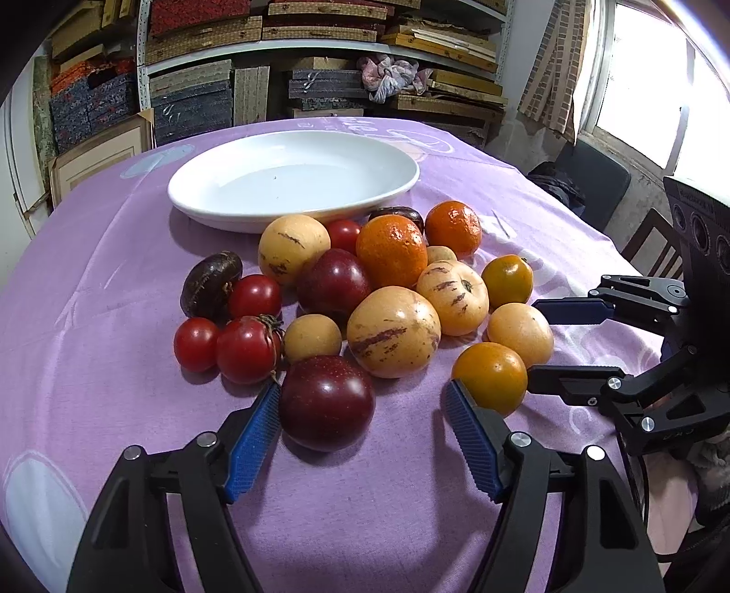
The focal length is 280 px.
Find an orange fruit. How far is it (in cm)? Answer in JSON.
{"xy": [391, 246], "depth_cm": 15.0}
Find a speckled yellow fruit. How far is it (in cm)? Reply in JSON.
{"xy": [515, 326], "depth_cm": 13.4}
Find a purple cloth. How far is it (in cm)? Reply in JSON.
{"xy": [386, 513], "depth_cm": 9.5}
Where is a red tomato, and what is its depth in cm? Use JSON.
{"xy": [194, 342], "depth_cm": 11.0}
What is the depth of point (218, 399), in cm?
12.0
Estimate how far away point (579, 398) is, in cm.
9.7
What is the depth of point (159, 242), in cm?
19.7
